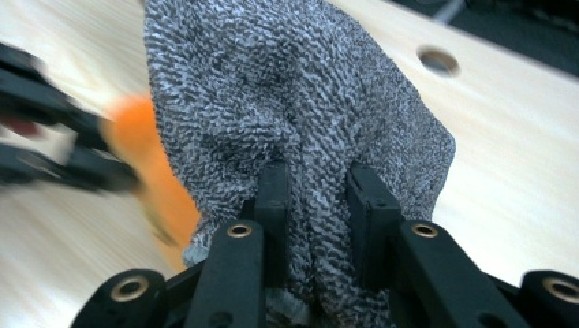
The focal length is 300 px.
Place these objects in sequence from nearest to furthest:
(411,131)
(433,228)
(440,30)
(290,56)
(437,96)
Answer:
1. (433,228)
2. (290,56)
3. (411,131)
4. (437,96)
5. (440,30)

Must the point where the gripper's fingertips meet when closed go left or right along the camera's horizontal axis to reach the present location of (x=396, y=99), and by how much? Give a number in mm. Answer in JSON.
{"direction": "right", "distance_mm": 38}

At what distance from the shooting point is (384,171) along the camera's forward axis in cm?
11.1

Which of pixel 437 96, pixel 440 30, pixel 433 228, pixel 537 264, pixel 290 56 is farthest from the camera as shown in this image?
pixel 440 30

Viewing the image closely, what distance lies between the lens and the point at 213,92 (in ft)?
0.29

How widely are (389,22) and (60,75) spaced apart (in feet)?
1.27

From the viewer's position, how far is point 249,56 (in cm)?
9.1

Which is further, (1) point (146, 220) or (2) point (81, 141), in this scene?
(1) point (146, 220)

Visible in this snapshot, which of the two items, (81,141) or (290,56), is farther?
(81,141)

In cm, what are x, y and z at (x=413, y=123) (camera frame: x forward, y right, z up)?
(13.8, 5.8, 1.9)

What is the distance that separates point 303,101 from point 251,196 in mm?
32

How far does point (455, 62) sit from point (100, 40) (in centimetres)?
41.2

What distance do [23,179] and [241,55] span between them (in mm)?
110

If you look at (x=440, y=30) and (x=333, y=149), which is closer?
(x=333, y=149)

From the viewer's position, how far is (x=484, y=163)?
27.7 cm

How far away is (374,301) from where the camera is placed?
7.8 centimetres

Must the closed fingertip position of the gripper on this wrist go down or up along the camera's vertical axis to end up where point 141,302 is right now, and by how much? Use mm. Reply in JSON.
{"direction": "down", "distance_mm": 19}

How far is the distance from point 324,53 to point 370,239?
57 mm

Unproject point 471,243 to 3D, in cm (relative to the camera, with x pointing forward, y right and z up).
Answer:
(22.9, 14.2, -6.2)

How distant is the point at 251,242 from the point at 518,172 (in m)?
0.31

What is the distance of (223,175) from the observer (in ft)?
0.29

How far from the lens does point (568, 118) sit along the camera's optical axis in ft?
1.07

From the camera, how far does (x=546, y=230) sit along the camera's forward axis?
0.797ft

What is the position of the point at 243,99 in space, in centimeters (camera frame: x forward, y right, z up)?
(9.2, -1.4, 2.0)

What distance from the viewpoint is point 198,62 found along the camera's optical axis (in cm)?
9.0

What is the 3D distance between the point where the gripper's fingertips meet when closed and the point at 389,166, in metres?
0.03

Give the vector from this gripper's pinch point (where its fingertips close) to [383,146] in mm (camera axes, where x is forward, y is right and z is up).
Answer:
(1, 27, 13)
